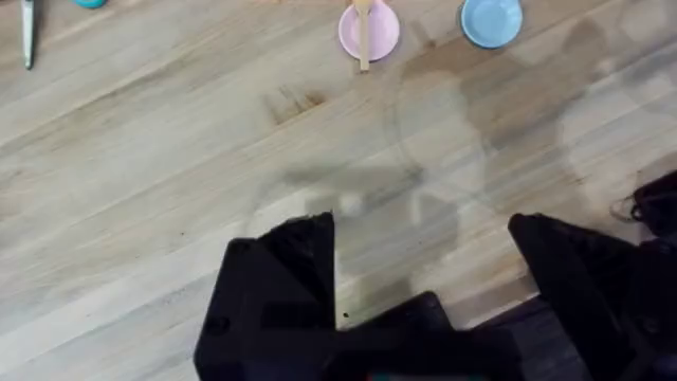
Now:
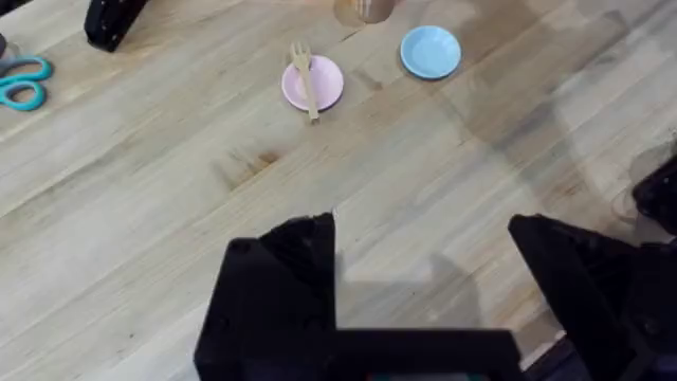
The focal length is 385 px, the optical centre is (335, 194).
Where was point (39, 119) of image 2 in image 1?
[103, 18]
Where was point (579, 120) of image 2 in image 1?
[611, 115]
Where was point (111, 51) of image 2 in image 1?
out of view
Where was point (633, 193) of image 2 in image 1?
[634, 193]
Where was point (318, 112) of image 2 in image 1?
[369, 62]
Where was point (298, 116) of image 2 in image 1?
[349, 62]
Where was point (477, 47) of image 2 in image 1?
[539, 19]
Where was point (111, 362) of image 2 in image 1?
[165, 251]
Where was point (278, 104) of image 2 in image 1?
[332, 45]
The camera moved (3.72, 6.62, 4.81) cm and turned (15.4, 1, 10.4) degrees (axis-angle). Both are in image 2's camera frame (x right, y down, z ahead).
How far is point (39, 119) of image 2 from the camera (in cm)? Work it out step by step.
In image 1: (103, 18)
Lens distortion: small
With the camera's turn undone = (103, 18) rotated by (-15.4, -1, -10.4) degrees = (92, 172)
Parallax in x = 92 − 39 = 53 px
Pixels from centre = 92 − 335 = -243 px
Depth = (focal length × move right − pixels from centre × move ahead) ÷ parallax = (385 × 3.72 − (-243) × 4.81) ÷ 53 = (1432.2 − (-1168.83)) ÷ 53 = 2601.03 ÷ 53 = 49.1 cm
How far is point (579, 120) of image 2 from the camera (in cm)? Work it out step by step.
In image 1: (611, 115)
Lens distortion: small
With the camera's turn undone = (611, 115) rotated by (-15.4, -1, -10.4) degrees = (583, 174)
Parallax in y = 174 − 120 = 54 px
Pixels from centre = 174 − 194 = -20 px
Depth = (focal length × move down − pixels from centre × move ahead) ÷ parallax = (385 × 6.62 − (-20) × 4.81) ÷ 54 = (2548.7 − (-96.2)) ÷ 54 = 2644.9 ÷ 54 = 49.0 cm
